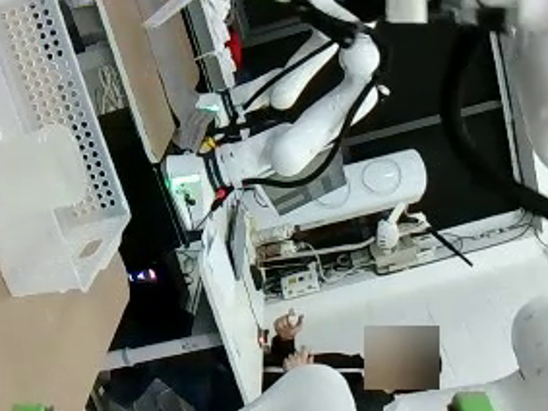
> Which has the larger depth value, the spot at column 51, row 404 or the spot at column 514, row 132?
spot at column 514, row 132
> Which is nearer in depth, the spot at column 146, row 37 or the spot at column 475, row 256?
spot at column 146, row 37
> How distant is the spot at column 475, row 256 from the spot at column 514, row 132 (cm)? Number only.
93
> 100 cm: is the spot at column 227, row 270 farther than that from the camera?
Yes
